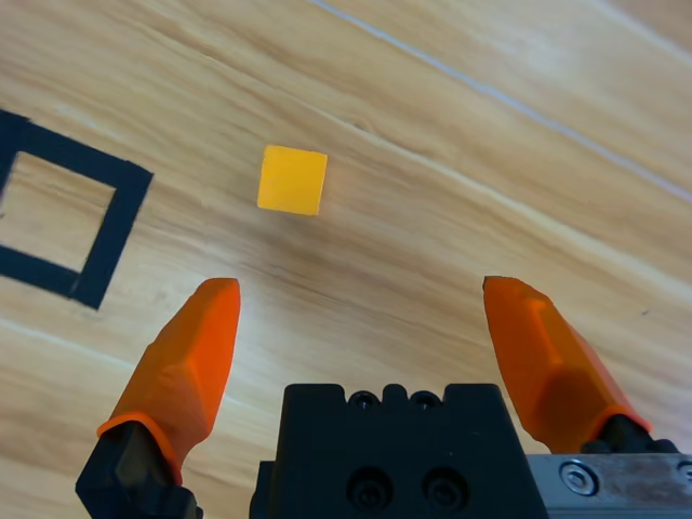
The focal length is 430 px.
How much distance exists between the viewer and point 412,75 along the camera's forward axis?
30.8 centimetres

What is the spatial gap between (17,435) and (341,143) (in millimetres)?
304

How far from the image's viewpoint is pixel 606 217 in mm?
341

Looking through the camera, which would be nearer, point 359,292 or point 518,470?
point 518,470

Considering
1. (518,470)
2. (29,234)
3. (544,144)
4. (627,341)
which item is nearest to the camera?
(518,470)

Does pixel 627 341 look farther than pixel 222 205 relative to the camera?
Yes

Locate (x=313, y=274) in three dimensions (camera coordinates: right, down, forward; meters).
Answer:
(-0.024, 0.004, 0.310)

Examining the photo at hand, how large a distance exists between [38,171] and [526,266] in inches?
14.03

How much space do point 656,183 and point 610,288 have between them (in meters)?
0.094

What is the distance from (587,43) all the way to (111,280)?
0.396m

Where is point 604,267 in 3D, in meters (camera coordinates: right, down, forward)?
(0.213, -0.001, 0.345)

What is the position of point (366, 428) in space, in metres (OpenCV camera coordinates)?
(0.004, 0.029, 0.076)

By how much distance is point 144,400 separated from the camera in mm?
90

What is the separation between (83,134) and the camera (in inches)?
11.01

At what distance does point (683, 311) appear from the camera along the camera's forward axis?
0.360m

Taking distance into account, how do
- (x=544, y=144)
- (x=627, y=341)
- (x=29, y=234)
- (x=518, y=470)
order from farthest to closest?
(x=627, y=341), (x=544, y=144), (x=29, y=234), (x=518, y=470)

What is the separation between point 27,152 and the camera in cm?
27.6

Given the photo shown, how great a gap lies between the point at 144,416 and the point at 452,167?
11.12 inches

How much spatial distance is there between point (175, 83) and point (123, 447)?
270 millimetres

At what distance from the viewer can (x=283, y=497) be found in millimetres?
65

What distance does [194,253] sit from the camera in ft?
0.974

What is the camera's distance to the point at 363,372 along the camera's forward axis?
0.323 metres

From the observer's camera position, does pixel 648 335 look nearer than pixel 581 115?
No
